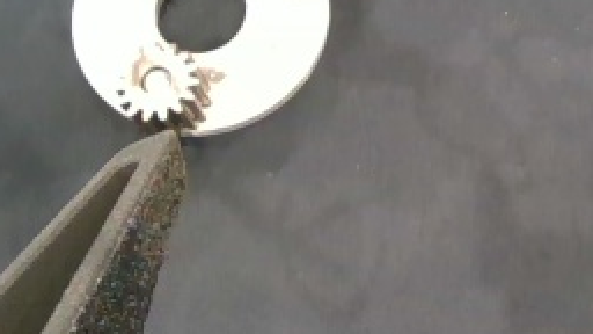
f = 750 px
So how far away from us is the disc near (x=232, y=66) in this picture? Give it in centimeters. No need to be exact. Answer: 41
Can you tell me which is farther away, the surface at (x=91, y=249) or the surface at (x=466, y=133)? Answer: surface at (x=466, y=133)
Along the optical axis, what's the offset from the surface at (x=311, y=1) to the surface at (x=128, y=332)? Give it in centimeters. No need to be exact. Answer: -31
